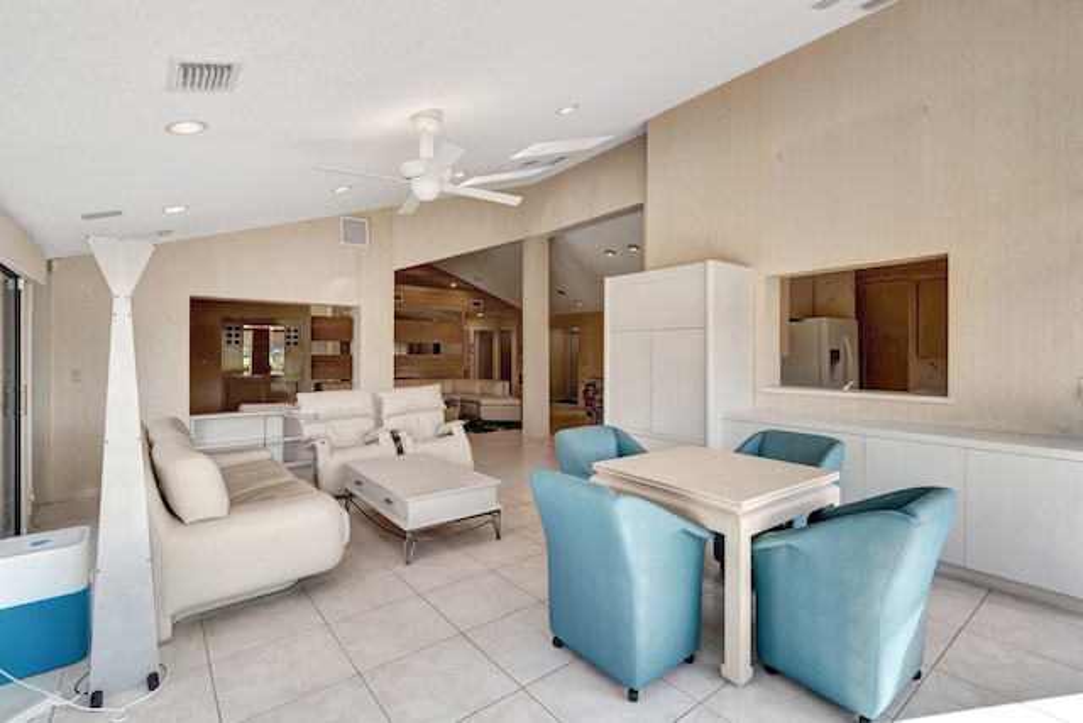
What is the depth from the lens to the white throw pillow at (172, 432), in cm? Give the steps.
Edge pixels: (146, 429), (190, 432)
Physical span across the view ≈ 31.9 cm
Apparent span = √((190 - 146)² + (432 - 429)²) = 44 px
Focal length ≈ 520 px
Depth = focal length × physical span / apparent span = 520 × 31.9 / 44 = 377.0 cm
